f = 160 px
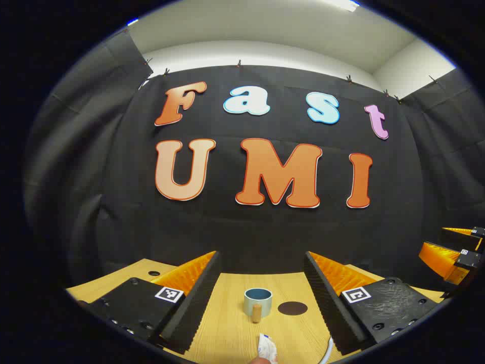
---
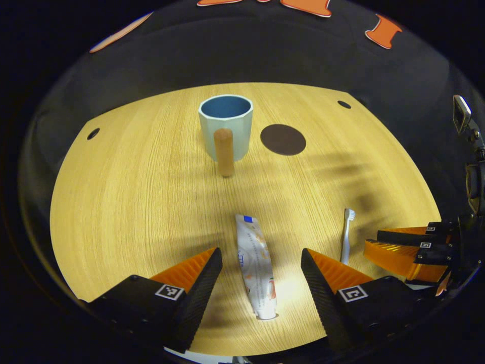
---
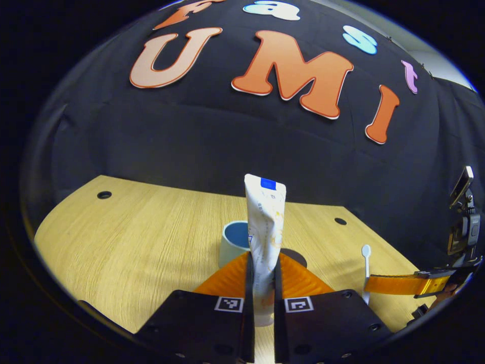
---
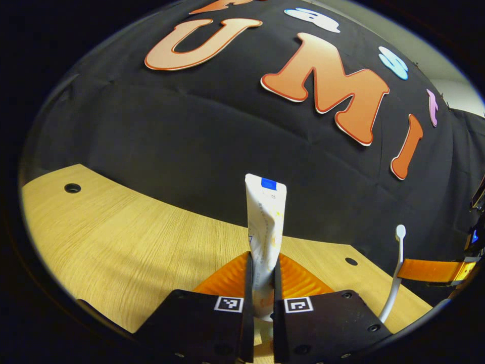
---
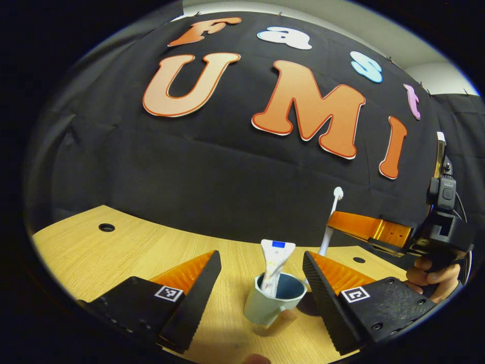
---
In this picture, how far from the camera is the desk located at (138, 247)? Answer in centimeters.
32.0

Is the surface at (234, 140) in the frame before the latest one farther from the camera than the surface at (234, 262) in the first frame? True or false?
false

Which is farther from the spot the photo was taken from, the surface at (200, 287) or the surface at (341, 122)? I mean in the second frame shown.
surface at (341, 122)

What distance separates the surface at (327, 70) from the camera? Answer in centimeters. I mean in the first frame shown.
74.9

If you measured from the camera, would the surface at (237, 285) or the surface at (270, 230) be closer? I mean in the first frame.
surface at (237, 285)

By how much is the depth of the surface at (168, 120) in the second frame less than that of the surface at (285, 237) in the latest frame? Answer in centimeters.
18.3

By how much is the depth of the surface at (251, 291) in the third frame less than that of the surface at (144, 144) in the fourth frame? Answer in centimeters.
28.8

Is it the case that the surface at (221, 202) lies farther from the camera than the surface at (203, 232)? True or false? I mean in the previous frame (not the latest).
true

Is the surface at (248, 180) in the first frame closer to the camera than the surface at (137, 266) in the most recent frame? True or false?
false

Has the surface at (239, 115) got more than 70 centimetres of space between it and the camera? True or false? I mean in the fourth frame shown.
false

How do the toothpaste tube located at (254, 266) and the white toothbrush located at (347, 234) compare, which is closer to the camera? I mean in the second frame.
toothpaste tube

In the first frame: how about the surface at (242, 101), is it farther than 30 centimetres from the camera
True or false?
true

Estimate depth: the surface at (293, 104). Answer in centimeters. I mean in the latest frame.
43.4

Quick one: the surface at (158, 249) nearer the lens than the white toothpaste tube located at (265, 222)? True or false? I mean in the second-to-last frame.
false

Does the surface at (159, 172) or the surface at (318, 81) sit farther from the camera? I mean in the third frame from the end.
surface at (159, 172)

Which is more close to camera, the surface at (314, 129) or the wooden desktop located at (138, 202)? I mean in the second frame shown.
wooden desktop located at (138, 202)

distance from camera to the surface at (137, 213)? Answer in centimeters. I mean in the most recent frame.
48.8

